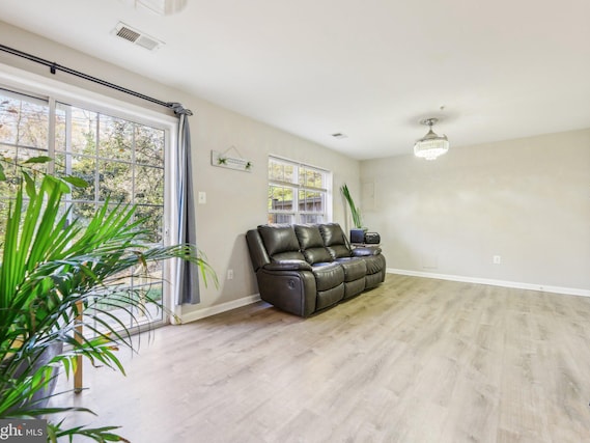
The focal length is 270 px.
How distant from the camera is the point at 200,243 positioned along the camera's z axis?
302 centimetres

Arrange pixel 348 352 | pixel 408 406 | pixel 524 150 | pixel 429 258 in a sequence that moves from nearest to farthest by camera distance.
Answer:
pixel 408 406 → pixel 348 352 → pixel 524 150 → pixel 429 258

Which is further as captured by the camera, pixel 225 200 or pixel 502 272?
pixel 502 272

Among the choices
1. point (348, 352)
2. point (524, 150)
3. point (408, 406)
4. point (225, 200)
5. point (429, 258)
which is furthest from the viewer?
point (429, 258)

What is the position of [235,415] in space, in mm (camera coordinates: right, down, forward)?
(-319, 1062, 1516)

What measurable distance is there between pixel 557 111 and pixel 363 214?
3433 mm

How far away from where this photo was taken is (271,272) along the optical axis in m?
3.21

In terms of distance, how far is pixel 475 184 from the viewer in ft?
14.9

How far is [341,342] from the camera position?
2346 mm

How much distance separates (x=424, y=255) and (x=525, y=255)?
4.86 feet

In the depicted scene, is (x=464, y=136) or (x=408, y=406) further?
(x=464, y=136)

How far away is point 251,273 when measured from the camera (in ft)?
11.8

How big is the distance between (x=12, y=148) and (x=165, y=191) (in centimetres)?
110

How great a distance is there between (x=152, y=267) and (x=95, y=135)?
1292 millimetres

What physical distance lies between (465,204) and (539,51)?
2.98 m

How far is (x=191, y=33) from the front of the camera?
201 centimetres

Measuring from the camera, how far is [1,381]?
1.92 feet

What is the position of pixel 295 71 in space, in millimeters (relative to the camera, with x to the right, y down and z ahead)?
(8, -1350, 2466)

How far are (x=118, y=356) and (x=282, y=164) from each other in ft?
10.0

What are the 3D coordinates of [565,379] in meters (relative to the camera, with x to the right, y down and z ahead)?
(1.81, 1.05, 1.75)

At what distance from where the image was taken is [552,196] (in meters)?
3.90

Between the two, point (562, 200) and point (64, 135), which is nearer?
point (64, 135)

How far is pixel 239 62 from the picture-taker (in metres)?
2.37
